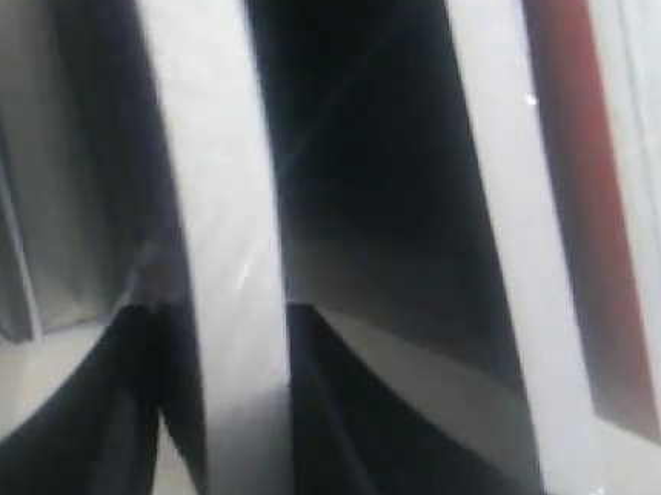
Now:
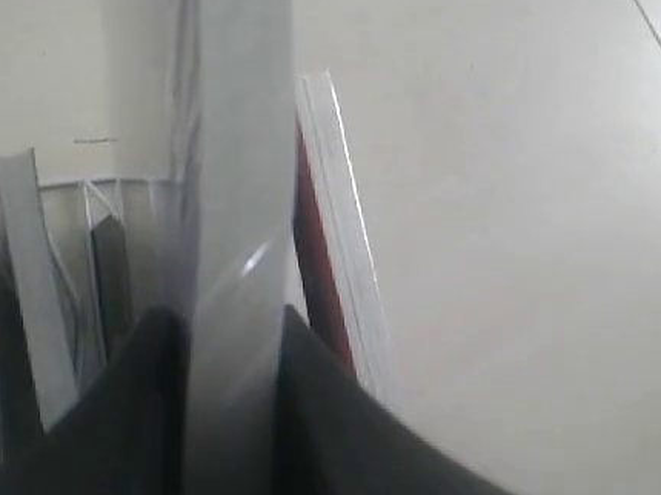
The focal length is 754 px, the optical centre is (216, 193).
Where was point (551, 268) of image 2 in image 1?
out of view
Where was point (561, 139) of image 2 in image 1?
out of view
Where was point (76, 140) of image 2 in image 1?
out of view
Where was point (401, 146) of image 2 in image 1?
out of view
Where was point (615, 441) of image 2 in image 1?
out of view
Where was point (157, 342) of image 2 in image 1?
on the gripper
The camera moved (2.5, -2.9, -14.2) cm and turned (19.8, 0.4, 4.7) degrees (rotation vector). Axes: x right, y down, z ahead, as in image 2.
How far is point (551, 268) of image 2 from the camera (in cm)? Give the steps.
Match in image 1: out of view, so can't triangulate
Depth ≈ 52.6 cm
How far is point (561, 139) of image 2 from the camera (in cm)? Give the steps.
Match in image 1: out of view, so can't triangulate
Depth ≈ 55.9 cm
